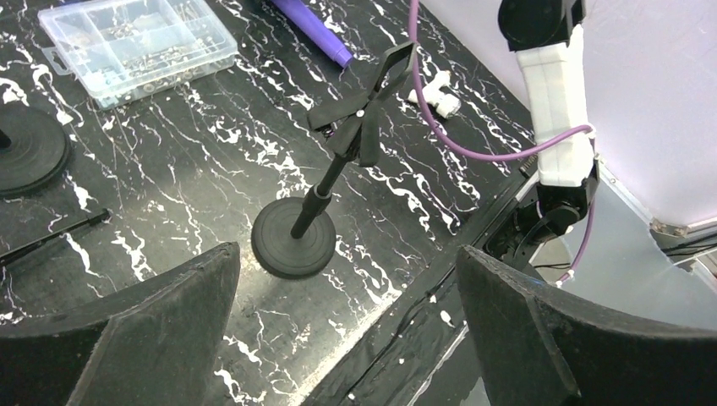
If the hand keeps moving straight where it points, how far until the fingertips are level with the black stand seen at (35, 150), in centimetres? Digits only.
22.6
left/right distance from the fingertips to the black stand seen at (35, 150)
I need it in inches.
13.9 to the left
